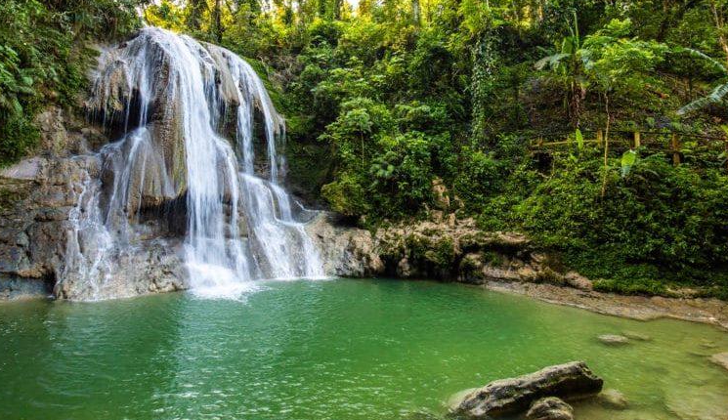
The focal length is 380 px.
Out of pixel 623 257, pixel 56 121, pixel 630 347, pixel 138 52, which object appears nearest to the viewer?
pixel 630 347

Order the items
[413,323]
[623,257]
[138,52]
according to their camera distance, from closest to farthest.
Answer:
[413,323], [623,257], [138,52]

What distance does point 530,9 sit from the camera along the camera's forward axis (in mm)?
20204

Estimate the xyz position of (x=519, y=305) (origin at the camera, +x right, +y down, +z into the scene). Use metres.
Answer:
(3.94, 2.40, 9.61)

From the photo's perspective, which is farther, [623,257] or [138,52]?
[138,52]

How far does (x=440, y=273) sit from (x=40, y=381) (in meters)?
10.1

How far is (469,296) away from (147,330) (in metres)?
7.67

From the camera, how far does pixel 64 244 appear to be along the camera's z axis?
10578 mm

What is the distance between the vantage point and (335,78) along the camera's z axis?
782 inches

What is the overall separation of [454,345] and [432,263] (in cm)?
611

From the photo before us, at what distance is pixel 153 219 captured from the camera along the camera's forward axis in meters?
12.4

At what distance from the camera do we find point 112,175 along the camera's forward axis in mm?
12080

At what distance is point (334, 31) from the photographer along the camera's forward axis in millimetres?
24150

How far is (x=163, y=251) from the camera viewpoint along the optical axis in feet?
39.2

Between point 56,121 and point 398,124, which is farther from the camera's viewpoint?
point 398,124

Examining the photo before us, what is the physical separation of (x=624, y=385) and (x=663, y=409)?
677 millimetres

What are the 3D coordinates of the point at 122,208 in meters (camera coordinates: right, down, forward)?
(-7.19, -0.06, 11.83)

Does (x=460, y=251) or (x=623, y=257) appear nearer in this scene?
(x=623, y=257)

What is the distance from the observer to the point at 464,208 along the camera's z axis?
13654 millimetres

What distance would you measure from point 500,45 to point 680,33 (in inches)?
294

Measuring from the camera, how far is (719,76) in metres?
14.8

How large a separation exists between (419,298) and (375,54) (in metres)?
16.0

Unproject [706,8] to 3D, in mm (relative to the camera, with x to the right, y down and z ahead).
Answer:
(15178, -8936, 16184)
